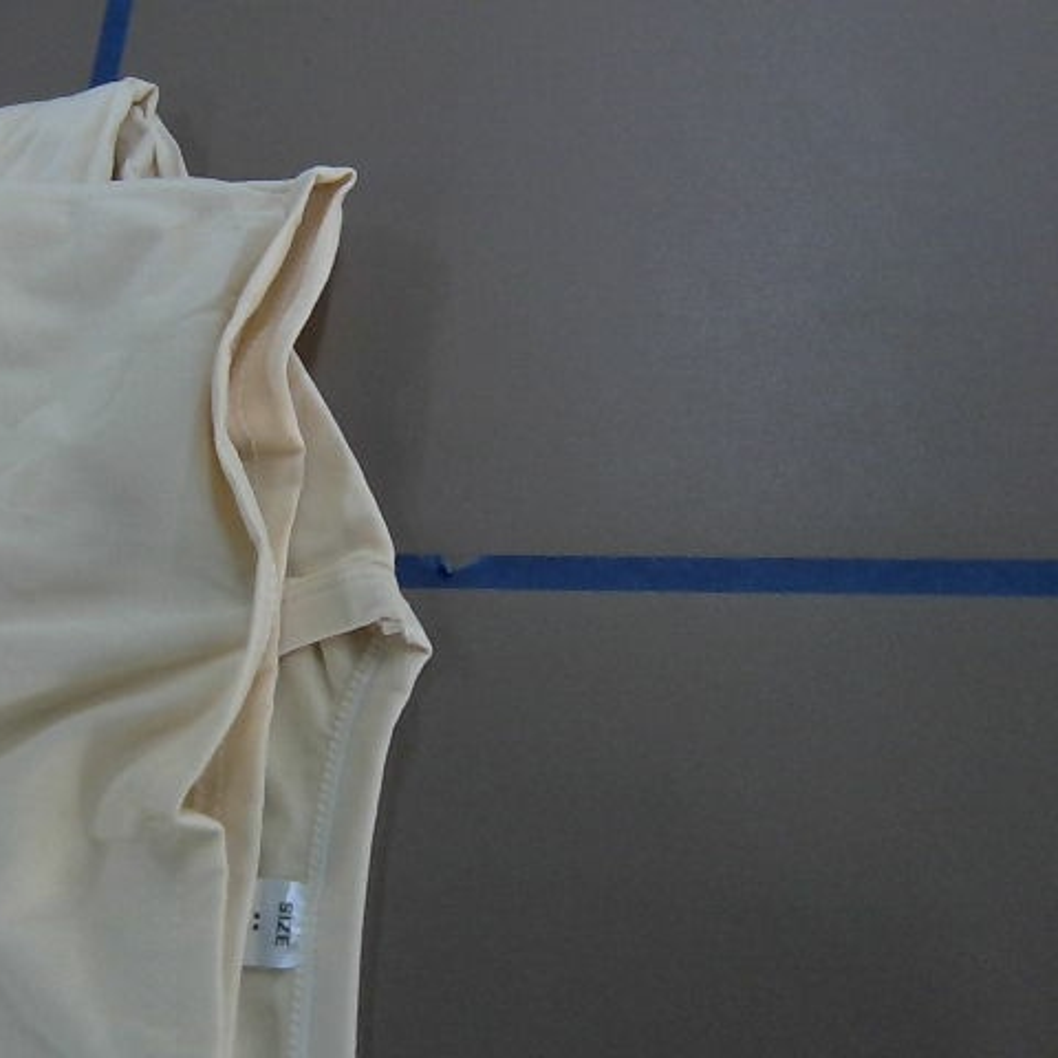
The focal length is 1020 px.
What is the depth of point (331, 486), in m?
0.291
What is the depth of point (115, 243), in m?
0.317
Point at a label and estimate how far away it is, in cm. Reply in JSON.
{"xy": [278, 909], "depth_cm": 25.6}
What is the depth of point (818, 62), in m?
0.331
